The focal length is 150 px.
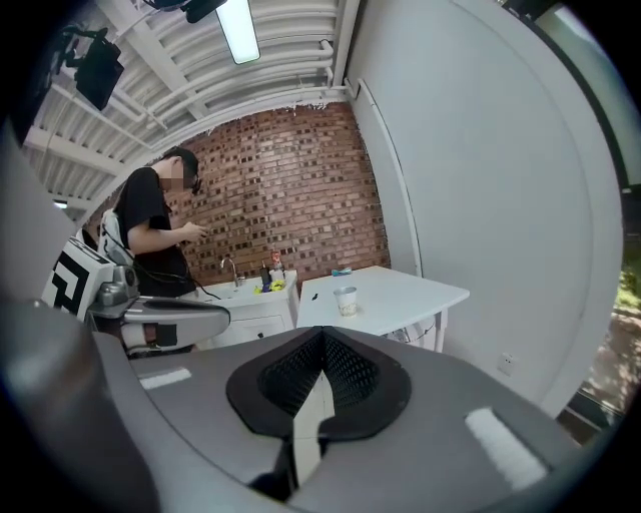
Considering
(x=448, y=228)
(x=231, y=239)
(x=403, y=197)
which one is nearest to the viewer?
(x=448, y=228)

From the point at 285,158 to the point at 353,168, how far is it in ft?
1.985

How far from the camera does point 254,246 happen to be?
1212mm

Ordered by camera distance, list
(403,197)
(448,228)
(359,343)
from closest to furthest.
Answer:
(359,343) < (448,228) < (403,197)

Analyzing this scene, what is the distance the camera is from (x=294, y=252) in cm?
123.8

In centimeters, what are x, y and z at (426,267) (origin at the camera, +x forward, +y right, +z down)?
(83.6, 65.0, 8.7)

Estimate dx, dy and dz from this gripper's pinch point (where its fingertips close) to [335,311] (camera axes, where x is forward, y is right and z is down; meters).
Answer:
(0.415, 0.051, 0.156)

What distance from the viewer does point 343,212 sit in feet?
4.084

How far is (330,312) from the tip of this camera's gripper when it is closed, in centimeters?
45.0

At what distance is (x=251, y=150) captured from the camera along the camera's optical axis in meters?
1.165

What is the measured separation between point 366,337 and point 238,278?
4.306ft

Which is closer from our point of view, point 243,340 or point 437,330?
point 437,330

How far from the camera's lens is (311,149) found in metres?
1.201

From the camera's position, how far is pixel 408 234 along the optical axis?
966 mm

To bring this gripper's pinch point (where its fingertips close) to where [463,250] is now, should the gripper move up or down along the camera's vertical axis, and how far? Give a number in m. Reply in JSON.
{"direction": "up", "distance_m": 0.063}

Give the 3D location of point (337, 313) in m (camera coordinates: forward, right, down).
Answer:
(0.505, 0.050, 0.210)

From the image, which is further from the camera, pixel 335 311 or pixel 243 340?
pixel 243 340

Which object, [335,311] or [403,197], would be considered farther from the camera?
[403,197]

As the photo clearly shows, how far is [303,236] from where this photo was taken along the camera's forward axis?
1236mm

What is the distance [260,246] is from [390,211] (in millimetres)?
1107

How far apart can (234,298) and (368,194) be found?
50.12 inches

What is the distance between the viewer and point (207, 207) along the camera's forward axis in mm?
1164

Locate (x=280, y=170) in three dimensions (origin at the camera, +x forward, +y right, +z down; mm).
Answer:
(1194, -365, -720)

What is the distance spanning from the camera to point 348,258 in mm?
1267

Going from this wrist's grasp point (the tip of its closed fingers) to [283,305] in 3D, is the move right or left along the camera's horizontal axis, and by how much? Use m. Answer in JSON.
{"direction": "left", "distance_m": 0.203}

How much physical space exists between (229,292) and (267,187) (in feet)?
3.032

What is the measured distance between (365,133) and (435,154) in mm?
877
